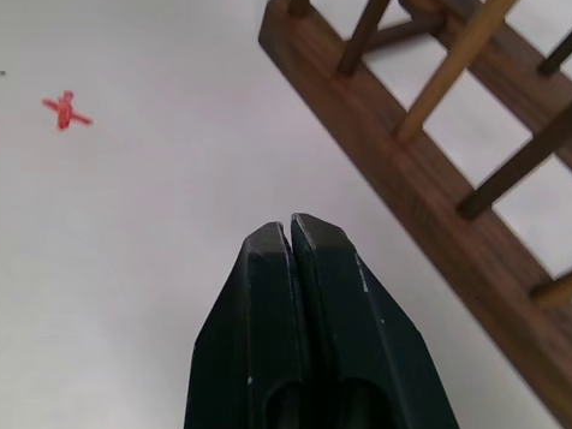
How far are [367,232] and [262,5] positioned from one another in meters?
0.133

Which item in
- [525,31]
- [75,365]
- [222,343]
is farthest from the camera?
[525,31]

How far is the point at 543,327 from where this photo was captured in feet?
0.548

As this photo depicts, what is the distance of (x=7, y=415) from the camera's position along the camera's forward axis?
5.06 inches

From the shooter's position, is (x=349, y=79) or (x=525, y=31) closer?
(x=349, y=79)

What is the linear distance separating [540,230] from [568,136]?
0.068 m

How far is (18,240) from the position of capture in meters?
0.153

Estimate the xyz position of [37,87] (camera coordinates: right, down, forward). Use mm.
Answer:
(-101, -52, 184)

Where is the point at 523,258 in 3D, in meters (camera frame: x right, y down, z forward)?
(0.085, 0.016, 0.177)

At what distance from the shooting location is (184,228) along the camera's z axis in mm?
170

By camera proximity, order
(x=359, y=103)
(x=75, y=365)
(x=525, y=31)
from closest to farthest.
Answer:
1. (x=75, y=365)
2. (x=359, y=103)
3. (x=525, y=31)

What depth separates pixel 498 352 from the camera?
179 mm

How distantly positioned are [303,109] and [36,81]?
0.373ft

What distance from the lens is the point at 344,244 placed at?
0.269ft

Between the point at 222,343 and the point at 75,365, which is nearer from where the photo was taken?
the point at 222,343

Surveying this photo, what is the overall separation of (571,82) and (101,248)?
0.237 m

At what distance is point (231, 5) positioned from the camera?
0.770 feet

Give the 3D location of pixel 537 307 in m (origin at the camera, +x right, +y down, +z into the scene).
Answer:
(0.085, 0.032, 0.169)

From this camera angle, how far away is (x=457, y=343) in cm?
17.7

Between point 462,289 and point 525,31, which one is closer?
point 462,289

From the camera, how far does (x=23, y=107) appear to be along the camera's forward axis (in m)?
0.177

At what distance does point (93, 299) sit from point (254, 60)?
0.431 ft
